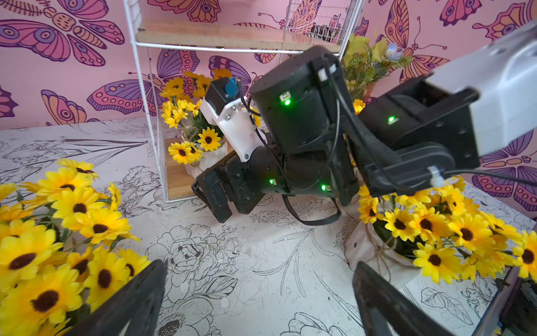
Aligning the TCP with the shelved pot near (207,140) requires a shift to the left.
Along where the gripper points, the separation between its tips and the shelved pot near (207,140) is 226 millimeters.
